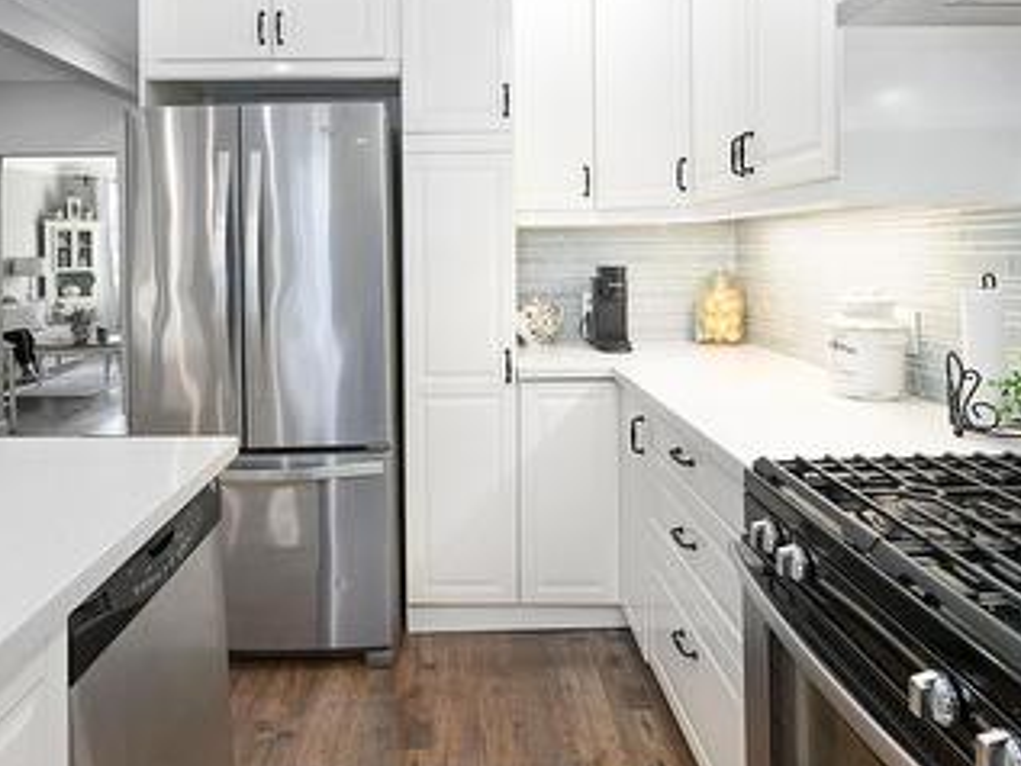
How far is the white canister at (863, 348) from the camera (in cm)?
216.6
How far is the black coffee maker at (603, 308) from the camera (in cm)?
321.4
